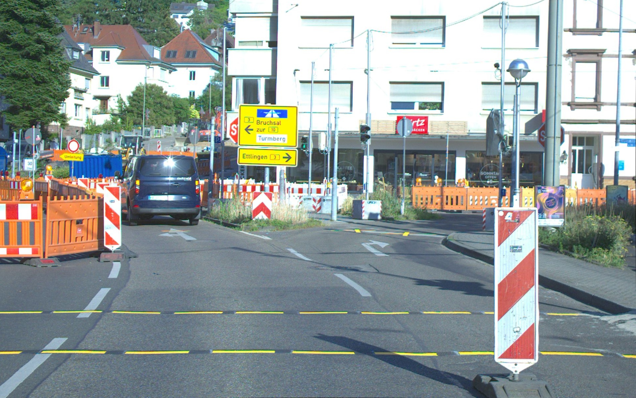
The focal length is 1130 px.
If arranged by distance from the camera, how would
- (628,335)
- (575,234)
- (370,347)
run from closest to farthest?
(370,347) → (628,335) → (575,234)

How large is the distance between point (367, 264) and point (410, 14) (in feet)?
113

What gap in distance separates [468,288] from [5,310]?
6145mm

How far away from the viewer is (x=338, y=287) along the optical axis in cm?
1494

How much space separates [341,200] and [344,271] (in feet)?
75.2

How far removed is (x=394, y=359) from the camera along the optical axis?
9348 millimetres

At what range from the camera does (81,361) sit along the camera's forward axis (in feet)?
29.4

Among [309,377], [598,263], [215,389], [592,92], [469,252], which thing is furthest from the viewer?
[592,92]

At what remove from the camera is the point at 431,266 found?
1860 cm

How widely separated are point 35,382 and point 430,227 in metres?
24.2

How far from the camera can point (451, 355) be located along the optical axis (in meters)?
9.59

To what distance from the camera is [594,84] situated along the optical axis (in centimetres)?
5102

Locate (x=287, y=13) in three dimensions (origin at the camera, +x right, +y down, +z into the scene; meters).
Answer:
(-1.33, -8.46, 53.45)

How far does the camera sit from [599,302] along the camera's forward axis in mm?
13556

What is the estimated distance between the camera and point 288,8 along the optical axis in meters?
53.5

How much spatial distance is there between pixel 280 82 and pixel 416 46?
27.3 feet

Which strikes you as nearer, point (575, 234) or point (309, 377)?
point (309, 377)

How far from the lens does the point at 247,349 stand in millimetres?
9728

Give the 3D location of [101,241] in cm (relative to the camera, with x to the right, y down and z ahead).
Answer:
(-374, 81, 1984)

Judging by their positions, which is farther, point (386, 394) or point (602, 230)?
point (602, 230)

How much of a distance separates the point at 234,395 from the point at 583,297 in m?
7.84

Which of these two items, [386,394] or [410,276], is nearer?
[386,394]

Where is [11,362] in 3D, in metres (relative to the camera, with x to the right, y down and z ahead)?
(-2.41, 1.32, 8.98)
